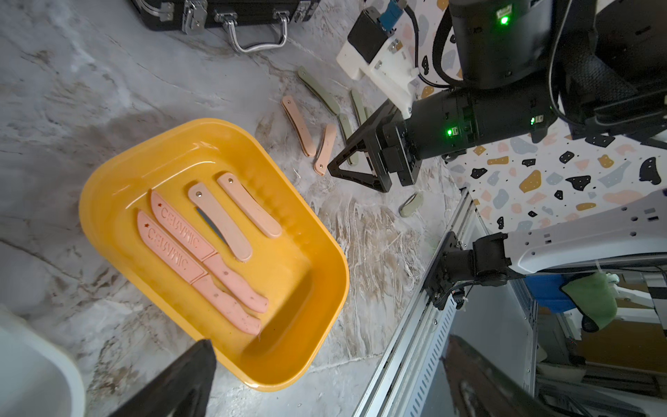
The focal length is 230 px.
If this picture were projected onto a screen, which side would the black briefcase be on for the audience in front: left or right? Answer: left
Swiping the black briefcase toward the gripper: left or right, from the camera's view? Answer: right
